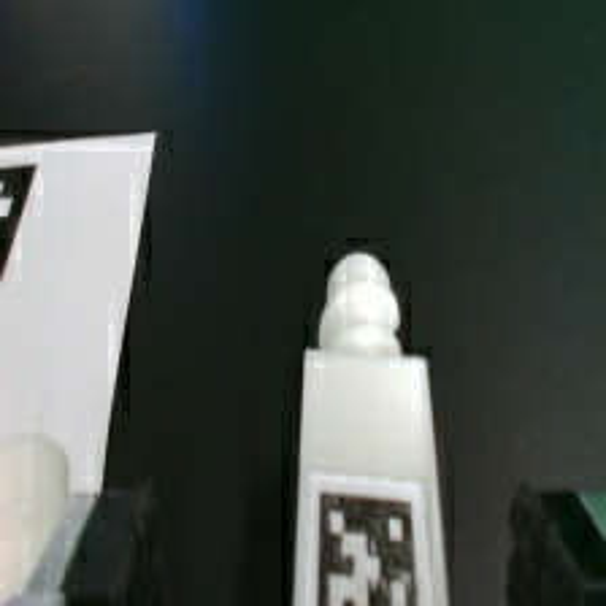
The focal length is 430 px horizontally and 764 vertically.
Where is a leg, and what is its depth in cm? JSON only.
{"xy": [366, 447], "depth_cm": 9.6}
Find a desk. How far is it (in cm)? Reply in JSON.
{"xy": [231, 325], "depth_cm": 15.2}
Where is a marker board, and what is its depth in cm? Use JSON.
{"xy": [68, 271], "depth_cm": 16.3}
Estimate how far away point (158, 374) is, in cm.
14.4
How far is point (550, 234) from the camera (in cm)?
17.0
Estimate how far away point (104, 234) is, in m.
0.17
